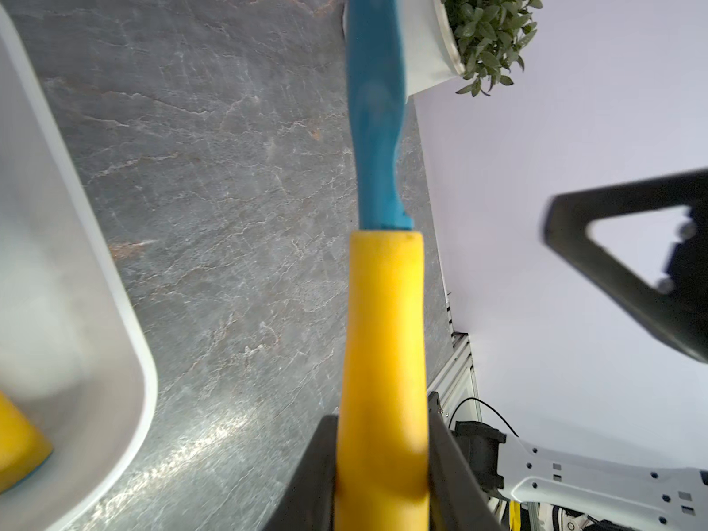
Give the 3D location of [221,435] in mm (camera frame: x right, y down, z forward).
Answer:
(-107, 130, 254)

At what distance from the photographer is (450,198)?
611 millimetres

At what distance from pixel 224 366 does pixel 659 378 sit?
2.357 ft

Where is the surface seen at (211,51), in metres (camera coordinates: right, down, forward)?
(-0.126, -0.180, 0.273)

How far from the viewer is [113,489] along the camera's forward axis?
202 millimetres

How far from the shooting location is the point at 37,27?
192 mm

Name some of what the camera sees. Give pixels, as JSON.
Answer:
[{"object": "storage box", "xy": [14, 229]}]

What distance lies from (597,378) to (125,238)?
764mm

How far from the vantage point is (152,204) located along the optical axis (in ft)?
0.755

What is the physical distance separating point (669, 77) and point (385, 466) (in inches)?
25.62

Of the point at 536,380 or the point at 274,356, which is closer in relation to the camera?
the point at 274,356

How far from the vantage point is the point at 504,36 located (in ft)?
1.162

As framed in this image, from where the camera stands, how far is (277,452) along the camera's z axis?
291 mm

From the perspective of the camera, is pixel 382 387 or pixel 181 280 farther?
pixel 181 280

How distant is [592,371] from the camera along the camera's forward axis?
56.5 cm

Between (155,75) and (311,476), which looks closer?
(311,476)

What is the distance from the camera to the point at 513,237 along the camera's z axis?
57.1cm

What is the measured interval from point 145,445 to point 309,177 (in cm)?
26.7
